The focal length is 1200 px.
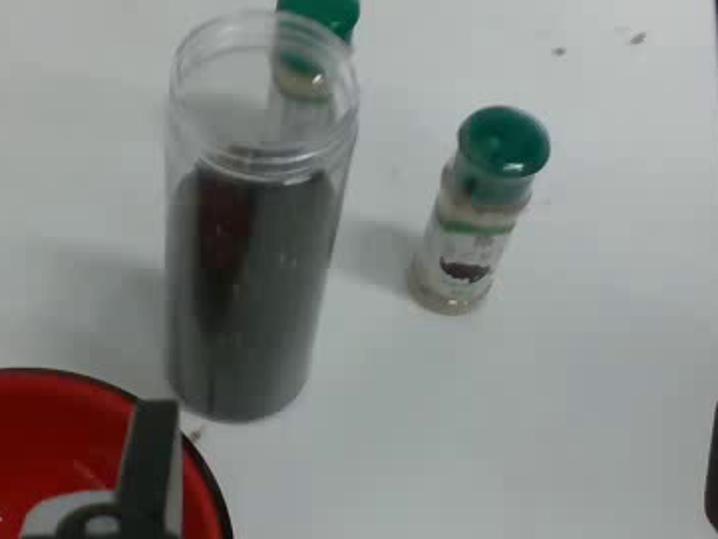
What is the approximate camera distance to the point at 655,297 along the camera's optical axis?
22.33 inches

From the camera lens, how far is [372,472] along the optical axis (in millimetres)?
499

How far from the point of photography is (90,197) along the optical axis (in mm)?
562

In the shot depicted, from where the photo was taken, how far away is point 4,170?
0.57 m

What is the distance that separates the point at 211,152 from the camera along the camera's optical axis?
374mm

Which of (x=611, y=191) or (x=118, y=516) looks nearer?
(x=118, y=516)

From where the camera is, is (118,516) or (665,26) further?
(665,26)

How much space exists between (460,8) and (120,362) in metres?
0.28

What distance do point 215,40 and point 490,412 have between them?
0.22 m

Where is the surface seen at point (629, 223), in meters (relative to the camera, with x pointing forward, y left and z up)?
(0.591, -0.128, 0.022)

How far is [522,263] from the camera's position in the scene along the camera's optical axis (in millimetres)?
569

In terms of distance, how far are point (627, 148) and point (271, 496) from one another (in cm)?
26.3

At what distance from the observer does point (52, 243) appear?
0.55 m

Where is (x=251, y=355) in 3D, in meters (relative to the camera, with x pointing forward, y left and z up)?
(0.463, 0.041, -0.033)

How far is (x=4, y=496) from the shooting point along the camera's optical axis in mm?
452

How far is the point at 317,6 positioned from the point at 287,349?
14.5 cm

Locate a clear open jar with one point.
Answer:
(253, 211)

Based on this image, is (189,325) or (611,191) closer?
(189,325)
